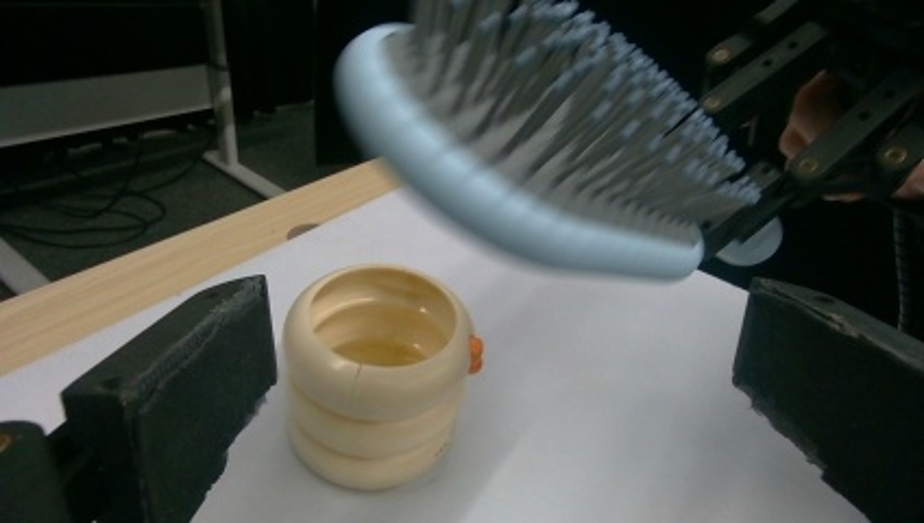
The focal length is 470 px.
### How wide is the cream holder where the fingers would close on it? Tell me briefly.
Close to 8.9 centimetres.

